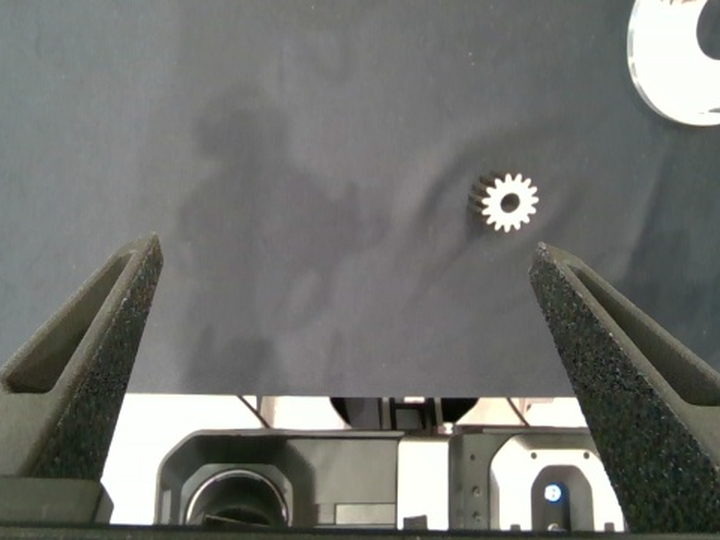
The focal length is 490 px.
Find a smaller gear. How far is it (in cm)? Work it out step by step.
Pixel: (504, 197)
Endpoints: (473, 203), (536, 203)
Size in pixels = 536 - 473 = 63 px
Real size ~ 4.4 cm
Depth = focal length * real size / size in pixels = 490 * 4.4 / 63 = 34.2 cm
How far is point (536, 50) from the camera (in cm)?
33.8
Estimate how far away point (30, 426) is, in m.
0.070
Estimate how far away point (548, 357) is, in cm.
42.1
